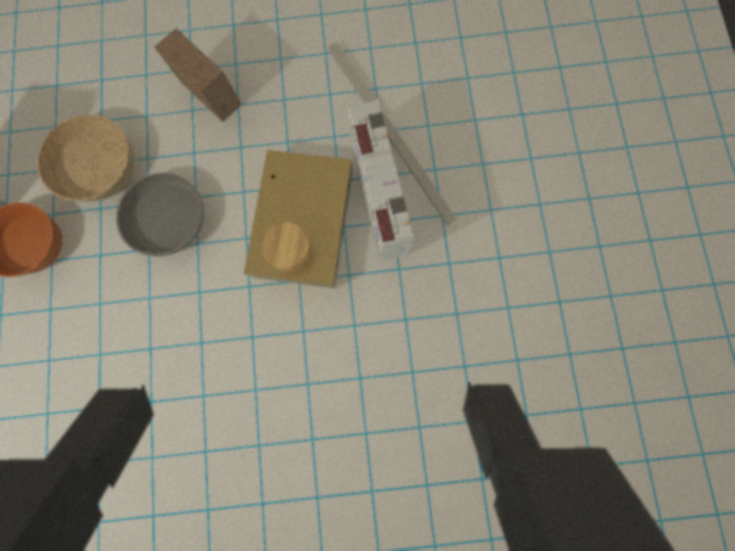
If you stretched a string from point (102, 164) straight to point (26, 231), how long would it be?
About 95 millimeters
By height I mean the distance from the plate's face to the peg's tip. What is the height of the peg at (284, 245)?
About 16 millimeters
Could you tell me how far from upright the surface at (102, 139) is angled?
About 90 deg
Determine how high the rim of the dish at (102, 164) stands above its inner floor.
About 15 millimeters
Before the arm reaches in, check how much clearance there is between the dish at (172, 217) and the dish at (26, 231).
About 57 millimeters
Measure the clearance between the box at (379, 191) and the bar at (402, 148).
About 6 millimeters
